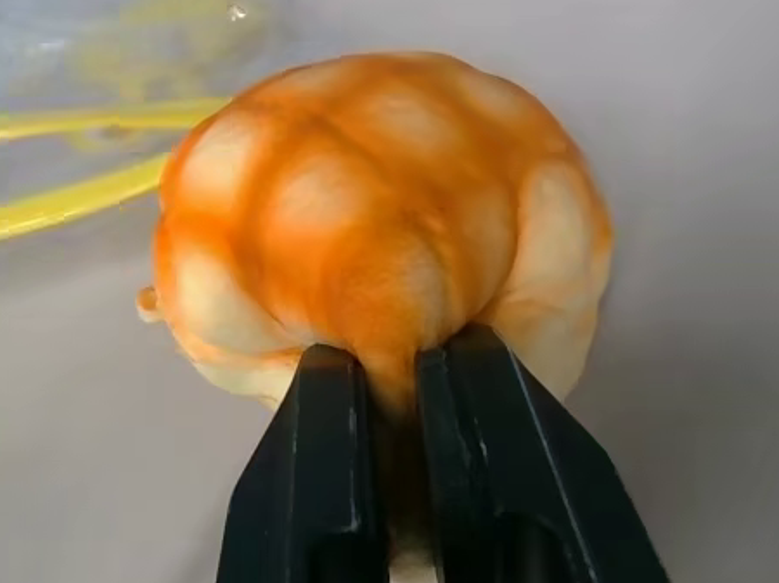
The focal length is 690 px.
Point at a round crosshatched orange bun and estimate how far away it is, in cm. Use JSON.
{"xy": [376, 211], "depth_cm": 8.0}
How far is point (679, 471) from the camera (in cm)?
11.4
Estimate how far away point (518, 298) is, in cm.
9.3
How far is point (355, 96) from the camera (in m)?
0.091
